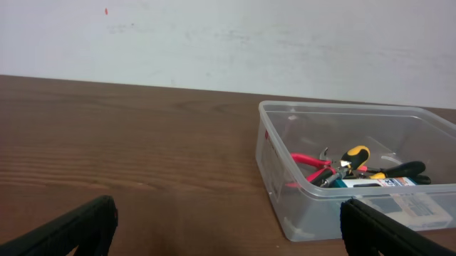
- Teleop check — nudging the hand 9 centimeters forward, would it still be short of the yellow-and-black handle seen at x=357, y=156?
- yep
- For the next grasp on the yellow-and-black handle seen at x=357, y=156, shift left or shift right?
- right
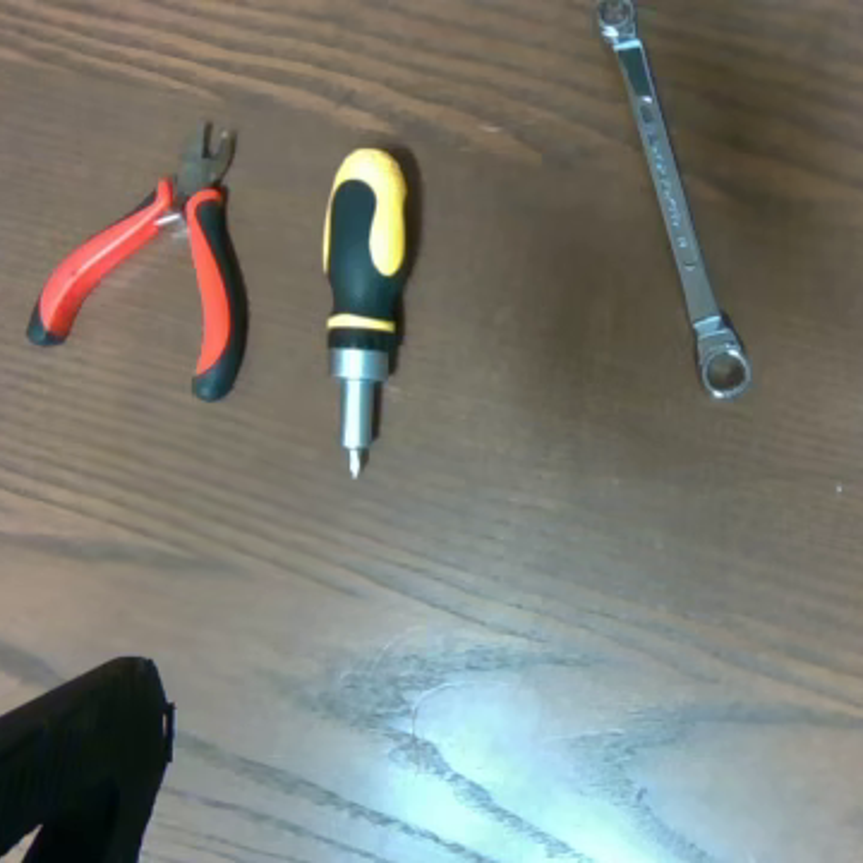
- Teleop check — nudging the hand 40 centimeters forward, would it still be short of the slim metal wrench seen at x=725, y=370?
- nope
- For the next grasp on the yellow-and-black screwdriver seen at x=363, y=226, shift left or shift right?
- left
